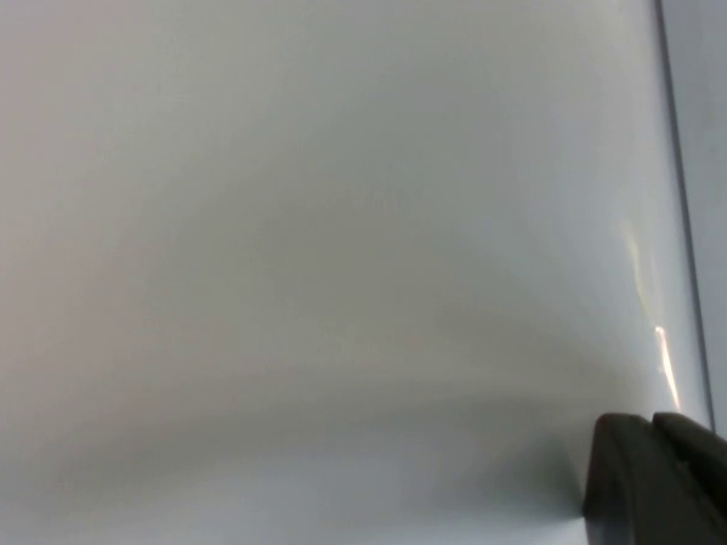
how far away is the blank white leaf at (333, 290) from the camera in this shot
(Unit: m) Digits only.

0.108

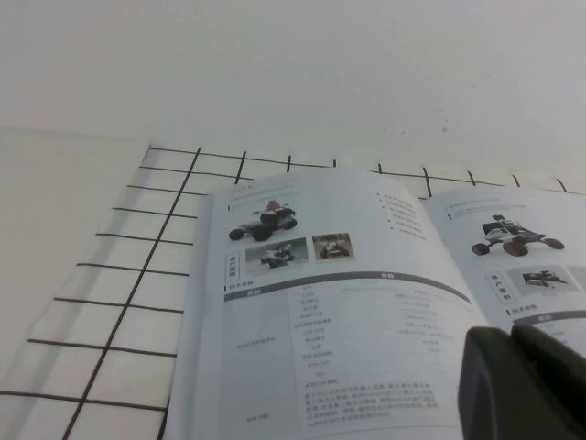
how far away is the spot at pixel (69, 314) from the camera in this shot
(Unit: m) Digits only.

0.371

